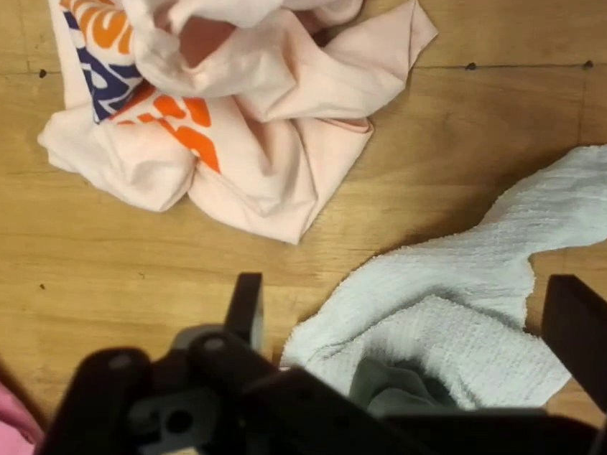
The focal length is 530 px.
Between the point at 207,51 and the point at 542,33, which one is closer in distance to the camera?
the point at 207,51

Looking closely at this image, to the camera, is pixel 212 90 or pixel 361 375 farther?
pixel 361 375

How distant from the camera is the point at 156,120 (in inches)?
12.10

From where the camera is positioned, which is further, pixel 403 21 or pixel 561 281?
pixel 403 21

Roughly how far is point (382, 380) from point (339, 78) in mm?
184

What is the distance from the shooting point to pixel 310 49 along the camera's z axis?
286mm

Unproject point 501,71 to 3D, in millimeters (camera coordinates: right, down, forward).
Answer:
(122, -96, 323)

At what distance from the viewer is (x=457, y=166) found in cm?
34.2

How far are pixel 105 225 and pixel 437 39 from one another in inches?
10.53

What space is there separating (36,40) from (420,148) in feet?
0.90

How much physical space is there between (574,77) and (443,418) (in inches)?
11.41

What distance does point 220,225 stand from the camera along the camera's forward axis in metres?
0.38

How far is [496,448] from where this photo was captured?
88 mm

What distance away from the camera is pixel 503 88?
1.067 feet

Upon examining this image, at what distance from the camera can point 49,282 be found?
1.359 ft

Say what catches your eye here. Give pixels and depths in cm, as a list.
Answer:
- white cloth [455, 296]: 34.6 cm
- green toy [386, 385]: 32.7 cm

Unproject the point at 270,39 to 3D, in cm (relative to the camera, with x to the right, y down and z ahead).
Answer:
(-1.7, -9.7, 27.2)

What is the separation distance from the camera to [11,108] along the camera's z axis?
38.0 cm
